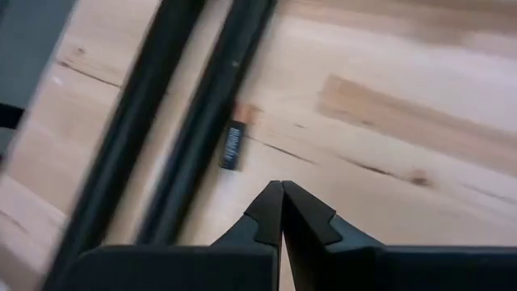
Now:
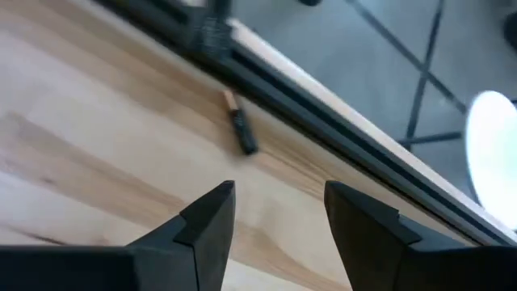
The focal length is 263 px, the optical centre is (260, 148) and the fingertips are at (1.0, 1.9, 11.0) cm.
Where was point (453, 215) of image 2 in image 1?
out of view
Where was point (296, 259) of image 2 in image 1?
out of view
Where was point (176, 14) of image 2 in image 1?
out of view
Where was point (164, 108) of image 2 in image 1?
[456, 41]
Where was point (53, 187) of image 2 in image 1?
[373, 128]
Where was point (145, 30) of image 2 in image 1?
out of view
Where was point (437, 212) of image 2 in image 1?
out of view
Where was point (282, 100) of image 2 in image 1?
out of view
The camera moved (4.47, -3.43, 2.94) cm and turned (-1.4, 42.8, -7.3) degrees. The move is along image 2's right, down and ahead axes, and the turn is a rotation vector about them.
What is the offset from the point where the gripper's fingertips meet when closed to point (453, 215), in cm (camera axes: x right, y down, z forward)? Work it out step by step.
Same point in image 1: out of view, so can't triangulate
Depth ≈ 25.4 cm
Right of the camera ≈ 19.0 cm
Down from the camera ≈ 6.6 cm
From the fingertips = (right, down, depth) - fingertips = (19.0, 6.6, 25.4) - (1.0, 1.9, 11.0) = (18.0, 4.7, 14.4) cm
If I closed now, would that point be between the fingertips? no
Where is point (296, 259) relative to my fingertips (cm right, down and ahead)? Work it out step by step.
Same point in image 1: out of view, so can't triangulate
Depth ≈ 18.1 cm
Right of the camera ≈ 2.5 cm
Down from the camera ≈ 7.8 cm
From the fingertips = (right, down, depth) - fingertips = (2.5, 7.8, 18.1) - (1.0, 1.9, 11.0) = (1.5, 5.9, 7.1) cm
If I closed now, would that point be between the fingertips? no
